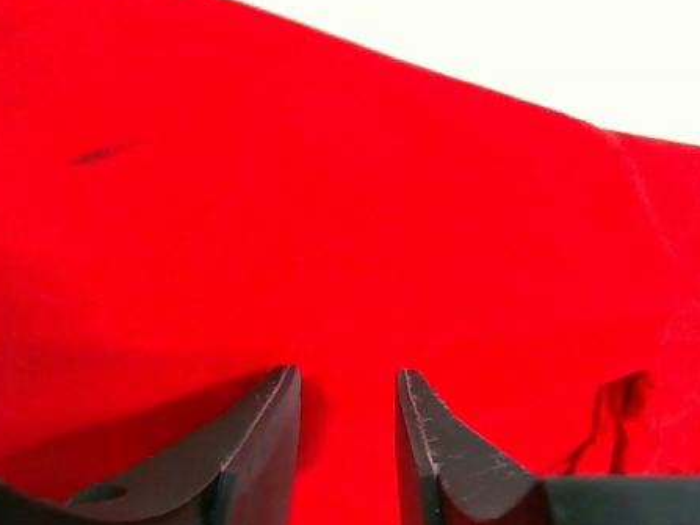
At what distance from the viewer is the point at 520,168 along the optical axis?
0.214 meters

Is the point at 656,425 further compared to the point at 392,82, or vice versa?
the point at 656,425

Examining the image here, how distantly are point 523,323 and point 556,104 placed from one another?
8.5 cm

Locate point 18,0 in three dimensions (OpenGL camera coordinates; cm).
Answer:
(-5.6, 4.4, -10.8)

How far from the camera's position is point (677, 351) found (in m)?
0.343

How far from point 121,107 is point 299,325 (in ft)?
0.218

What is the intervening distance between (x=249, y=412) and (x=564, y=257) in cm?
17.0

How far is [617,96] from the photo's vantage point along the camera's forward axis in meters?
0.273

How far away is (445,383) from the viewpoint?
0.667 ft

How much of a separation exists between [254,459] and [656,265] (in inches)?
10.52

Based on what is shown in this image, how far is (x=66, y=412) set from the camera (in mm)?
121

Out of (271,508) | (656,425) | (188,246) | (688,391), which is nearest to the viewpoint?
(271,508)

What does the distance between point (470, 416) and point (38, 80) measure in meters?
0.170

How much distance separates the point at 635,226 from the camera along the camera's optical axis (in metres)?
0.276

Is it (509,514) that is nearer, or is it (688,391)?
(509,514)

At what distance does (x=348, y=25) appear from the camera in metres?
0.162

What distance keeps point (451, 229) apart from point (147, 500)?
0.468 feet

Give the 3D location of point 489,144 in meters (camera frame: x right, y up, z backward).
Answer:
(0.045, 0.038, -0.201)

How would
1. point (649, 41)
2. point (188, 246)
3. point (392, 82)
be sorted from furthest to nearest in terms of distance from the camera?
point (649, 41) → point (392, 82) → point (188, 246)

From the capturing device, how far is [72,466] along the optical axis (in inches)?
4.87

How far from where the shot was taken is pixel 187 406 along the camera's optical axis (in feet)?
0.458

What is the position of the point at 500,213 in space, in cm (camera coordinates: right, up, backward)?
(5.1, 1.6, -21.1)

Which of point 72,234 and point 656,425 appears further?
point 656,425
